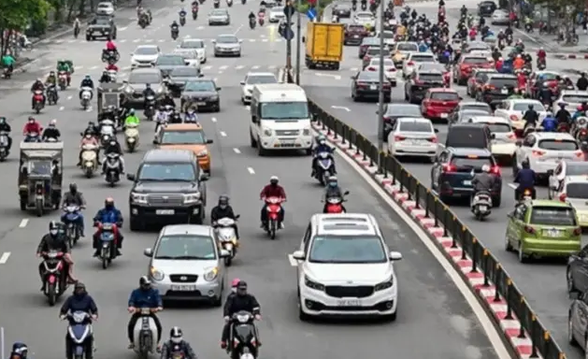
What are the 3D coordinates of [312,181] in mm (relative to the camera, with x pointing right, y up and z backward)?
(533, -67, -46411)

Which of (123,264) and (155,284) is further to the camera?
(123,264)

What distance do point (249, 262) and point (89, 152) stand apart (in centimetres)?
1388

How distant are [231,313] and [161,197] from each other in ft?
42.9

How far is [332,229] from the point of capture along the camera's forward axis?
94.1 feet

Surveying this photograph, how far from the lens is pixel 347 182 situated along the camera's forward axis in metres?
46.3

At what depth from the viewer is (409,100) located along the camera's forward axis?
71.2 m

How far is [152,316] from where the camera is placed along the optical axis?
24.6 meters

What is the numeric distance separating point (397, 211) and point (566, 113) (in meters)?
16.9

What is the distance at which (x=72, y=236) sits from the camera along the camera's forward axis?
34.9m

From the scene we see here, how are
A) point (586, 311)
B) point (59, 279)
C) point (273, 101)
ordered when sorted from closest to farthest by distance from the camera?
point (586, 311) < point (59, 279) < point (273, 101)

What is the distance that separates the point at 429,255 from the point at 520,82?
116ft

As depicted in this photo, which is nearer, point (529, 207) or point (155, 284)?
point (155, 284)

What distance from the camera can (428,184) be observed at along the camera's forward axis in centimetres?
4586

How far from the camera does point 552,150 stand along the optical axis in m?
46.2

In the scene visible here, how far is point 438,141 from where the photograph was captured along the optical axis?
56071 millimetres

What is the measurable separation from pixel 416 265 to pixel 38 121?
31.3 m

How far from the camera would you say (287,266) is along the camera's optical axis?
108ft

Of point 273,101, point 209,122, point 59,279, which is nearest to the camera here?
point 59,279

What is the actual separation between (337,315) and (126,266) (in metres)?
6.88

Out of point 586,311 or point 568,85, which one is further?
point 568,85

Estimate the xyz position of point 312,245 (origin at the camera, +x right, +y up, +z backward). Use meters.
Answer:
(0.32, -1.14, -28.18)

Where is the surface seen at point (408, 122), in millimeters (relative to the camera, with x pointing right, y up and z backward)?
(3574, 1758, -50630)
